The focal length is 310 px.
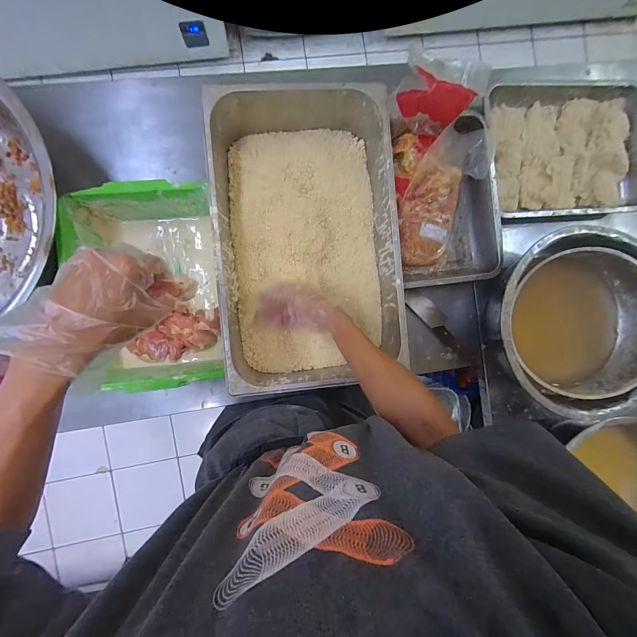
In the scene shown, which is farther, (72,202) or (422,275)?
(422,275)

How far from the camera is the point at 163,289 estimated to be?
365 mm

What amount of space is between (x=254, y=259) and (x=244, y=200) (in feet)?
0.396

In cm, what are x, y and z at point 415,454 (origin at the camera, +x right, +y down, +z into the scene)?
(11.0, 15.5, 34.9)

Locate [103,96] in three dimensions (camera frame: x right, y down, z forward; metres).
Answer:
(-0.445, -0.459, 0.637)

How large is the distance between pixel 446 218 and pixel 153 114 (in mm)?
683

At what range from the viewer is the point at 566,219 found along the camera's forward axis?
0.749 metres

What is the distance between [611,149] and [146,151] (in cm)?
109.8

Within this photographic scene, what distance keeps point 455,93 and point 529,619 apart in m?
0.756

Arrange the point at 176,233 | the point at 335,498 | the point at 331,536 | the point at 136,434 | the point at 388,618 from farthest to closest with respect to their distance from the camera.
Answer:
the point at 136,434, the point at 176,233, the point at 335,498, the point at 331,536, the point at 388,618

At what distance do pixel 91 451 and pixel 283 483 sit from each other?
176.2cm

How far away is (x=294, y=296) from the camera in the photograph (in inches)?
24.03

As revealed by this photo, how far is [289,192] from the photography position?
649mm

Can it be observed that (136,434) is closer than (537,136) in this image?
No

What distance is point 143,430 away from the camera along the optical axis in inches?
65.32

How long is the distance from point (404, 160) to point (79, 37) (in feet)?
7.088

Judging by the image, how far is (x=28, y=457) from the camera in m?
0.269

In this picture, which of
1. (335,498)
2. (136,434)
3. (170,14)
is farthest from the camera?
(170,14)

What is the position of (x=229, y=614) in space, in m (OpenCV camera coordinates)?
(-0.052, 0.173, 0.180)

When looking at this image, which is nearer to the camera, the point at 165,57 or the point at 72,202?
the point at 72,202

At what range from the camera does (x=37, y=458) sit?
0.280 m

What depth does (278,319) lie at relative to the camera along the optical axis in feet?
2.036

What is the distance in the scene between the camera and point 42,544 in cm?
147.6
